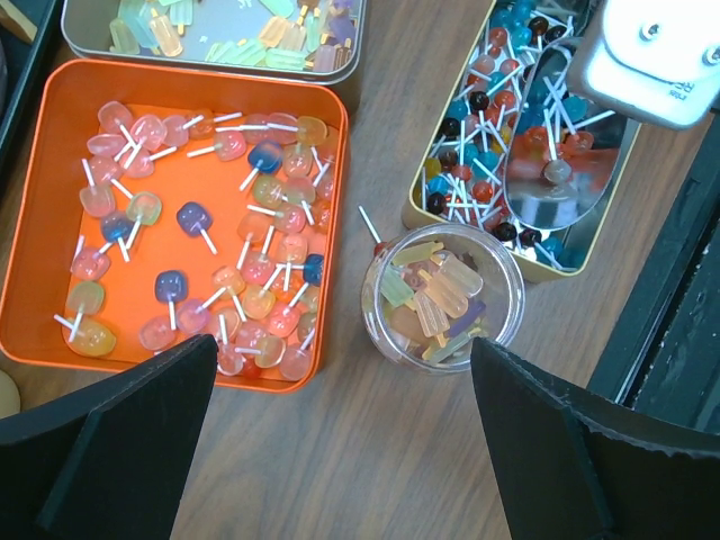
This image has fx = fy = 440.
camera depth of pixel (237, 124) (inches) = 12
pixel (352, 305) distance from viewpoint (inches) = 12
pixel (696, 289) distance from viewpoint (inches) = 12
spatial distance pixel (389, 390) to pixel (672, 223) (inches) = 10
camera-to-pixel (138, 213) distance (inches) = 12
